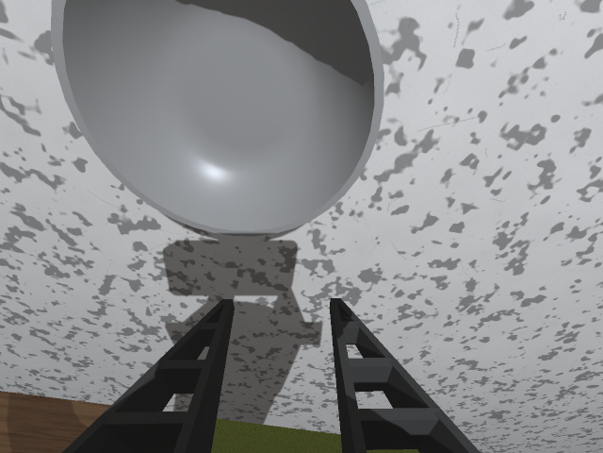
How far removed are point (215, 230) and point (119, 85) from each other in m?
0.06

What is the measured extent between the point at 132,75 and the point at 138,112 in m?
0.01

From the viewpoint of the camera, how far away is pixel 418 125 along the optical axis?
122mm

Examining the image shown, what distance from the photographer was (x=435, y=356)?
24.0 centimetres

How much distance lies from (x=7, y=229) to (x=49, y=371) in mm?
187

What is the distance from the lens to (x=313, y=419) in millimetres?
333

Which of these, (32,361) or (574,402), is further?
(574,402)

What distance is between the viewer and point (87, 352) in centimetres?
24.5

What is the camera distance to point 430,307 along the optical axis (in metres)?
0.20

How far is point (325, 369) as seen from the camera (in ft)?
0.84

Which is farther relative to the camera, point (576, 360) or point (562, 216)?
point (576, 360)

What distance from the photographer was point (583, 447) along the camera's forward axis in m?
0.38

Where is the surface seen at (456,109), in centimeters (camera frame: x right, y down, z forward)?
(6.5, -4.9, 11.8)

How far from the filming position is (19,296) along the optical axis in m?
0.20

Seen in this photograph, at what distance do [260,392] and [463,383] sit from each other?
200 millimetres

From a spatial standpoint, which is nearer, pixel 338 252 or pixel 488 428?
pixel 338 252

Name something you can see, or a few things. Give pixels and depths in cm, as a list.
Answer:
- bowl [225,103]: 11.4 cm

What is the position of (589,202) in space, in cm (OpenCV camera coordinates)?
(14.8, -1.2, 14.4)
